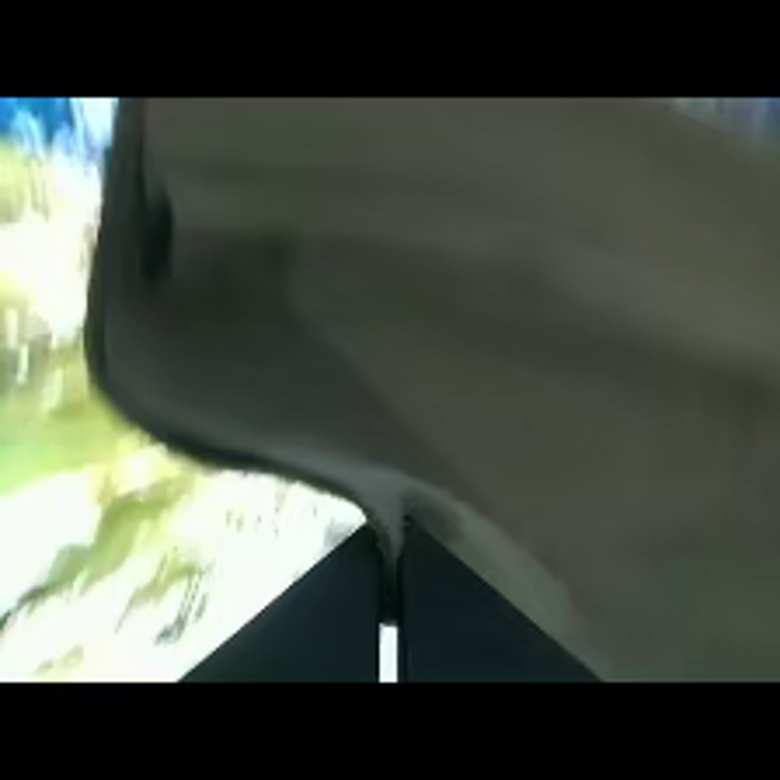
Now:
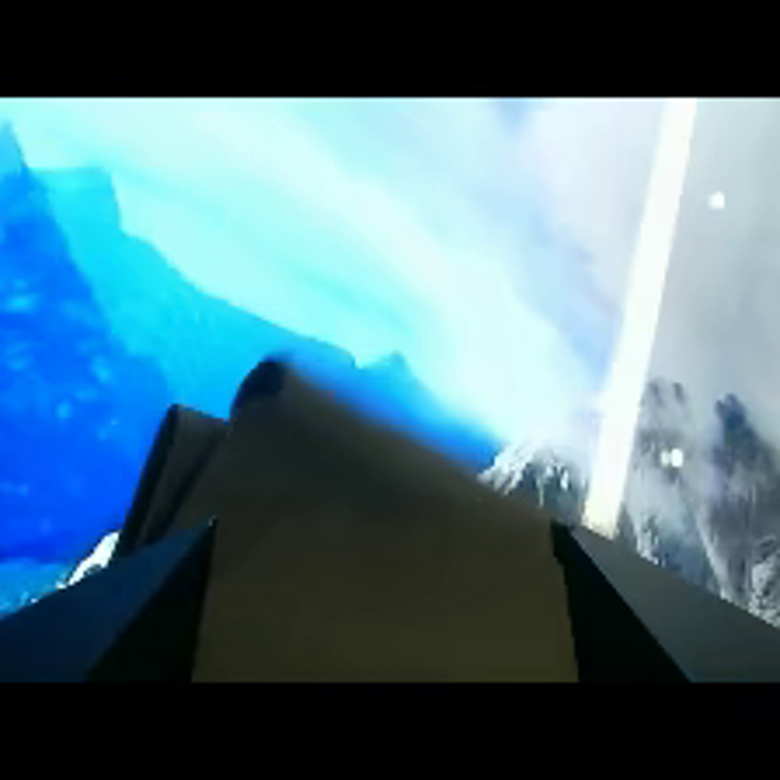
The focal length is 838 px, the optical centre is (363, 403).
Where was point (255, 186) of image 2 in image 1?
out of view
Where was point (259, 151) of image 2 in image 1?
out of view
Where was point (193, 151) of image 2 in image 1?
out of view
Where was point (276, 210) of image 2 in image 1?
out of view
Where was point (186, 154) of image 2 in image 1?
out of view
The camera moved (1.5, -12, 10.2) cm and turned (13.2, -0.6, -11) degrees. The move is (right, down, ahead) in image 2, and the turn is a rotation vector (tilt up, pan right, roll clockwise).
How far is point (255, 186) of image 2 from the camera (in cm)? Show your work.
In image 1: out of view, so can't triangulate
Depth ≈ 26.3 cm
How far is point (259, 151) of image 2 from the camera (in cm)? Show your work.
In image 1: out of view, so can't triangulate
Depth ≈ 26.6 cm
